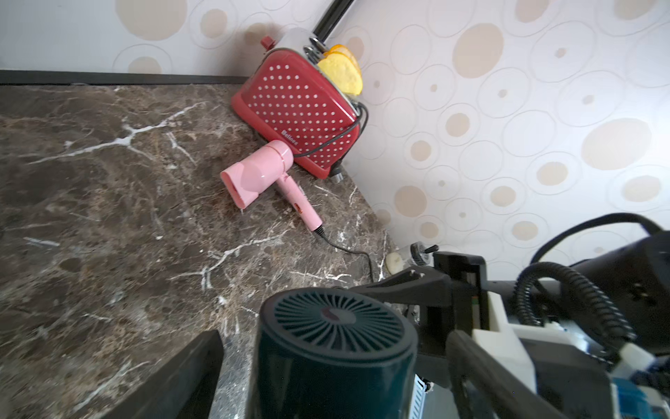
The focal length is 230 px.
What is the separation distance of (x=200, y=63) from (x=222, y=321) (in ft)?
1.650

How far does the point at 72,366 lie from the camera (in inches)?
9.15

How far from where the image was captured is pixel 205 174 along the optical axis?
42.0 centimetres

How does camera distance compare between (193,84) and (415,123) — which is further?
(415,123)

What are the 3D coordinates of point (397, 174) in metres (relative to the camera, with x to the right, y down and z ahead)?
(0.213, -0.106, 0.764)

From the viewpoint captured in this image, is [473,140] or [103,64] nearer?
[103,64]

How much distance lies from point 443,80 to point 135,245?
2.381 feet

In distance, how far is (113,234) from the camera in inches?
11.70

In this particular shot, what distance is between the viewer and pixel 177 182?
0.380m

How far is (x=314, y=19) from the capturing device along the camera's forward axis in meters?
0.645

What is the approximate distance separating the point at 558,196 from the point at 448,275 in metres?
0.631

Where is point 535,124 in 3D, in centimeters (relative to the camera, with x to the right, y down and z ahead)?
(49.1, -19.2, 56.4)

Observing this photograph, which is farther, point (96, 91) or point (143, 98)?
point (143, 98)

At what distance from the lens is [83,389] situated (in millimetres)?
231

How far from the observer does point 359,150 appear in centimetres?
79.0

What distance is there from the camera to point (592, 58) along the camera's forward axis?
19.08 inches

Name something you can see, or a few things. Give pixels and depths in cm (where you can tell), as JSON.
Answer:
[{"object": "pink dryer", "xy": [261, 174], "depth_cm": 43.5}, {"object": "red toaster", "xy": [301, 108], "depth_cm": 49.7}, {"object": "barrel", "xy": [333, 362]}]

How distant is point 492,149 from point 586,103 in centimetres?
18.5
